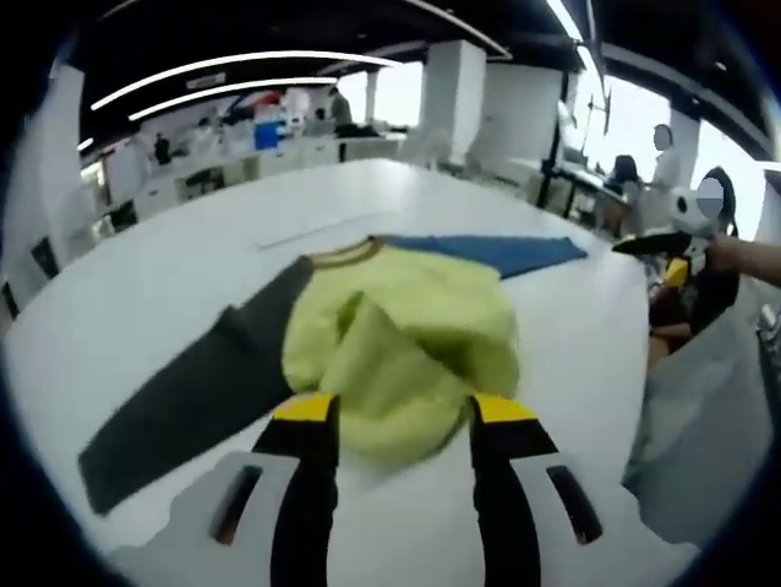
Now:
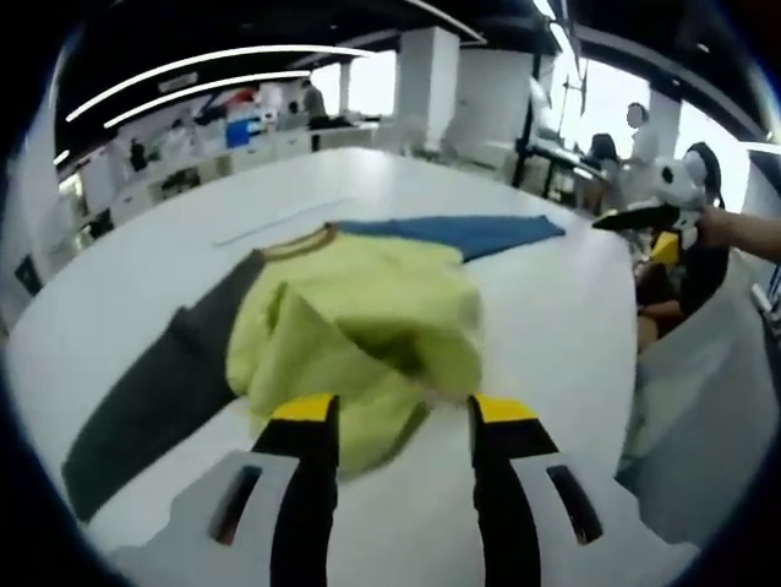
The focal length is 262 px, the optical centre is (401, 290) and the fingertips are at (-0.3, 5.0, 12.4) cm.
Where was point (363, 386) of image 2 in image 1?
[425, 386]
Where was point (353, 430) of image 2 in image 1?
[415, 424]
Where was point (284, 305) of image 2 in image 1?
[361, 312]
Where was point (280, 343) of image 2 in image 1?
[358, 346]
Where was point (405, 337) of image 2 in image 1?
[460, 345]
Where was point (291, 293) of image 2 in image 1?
[368, 301]
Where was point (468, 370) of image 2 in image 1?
[509, 377]
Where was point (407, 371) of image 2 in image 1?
[459, 375]
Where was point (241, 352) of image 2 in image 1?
[300, 353]
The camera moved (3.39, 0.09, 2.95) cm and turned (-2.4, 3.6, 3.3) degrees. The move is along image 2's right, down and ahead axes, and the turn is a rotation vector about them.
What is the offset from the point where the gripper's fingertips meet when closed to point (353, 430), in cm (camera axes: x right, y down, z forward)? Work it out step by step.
Same point in image 1: (415, 424)
Lens distortion: too large to triangulate
Estimated depth ~ 14.4 cm
Right of the camera ~ -3.0 cm
Down from the camera ~ 8.7 cm
From the fingertips = (right, down, depth) - fingertips = (-3.0, 8.7, 14.4) - (-0.3, 5.0, 12.4) = (-2.7, 3.7, 2.0) cm
If I closed now, would that point be between the fingertips? no
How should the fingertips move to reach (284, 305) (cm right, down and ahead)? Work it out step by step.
Same point in image 1: (361, 312)
Lens distortion: too large to triangulate
Estimated depth ~ 15.2 cm
Right of the camera ~ -7.3 cm
Down from the camera ~ 1.0 cm
From the fingertips = (right, down, depth) - fingertips = (-7.3, 1.0, 15.2) - (-0.3, 5.0, 12.4) = (-7.0, -4.0, 2.8) cm
If I closed now, would that point be between the fingertips? no
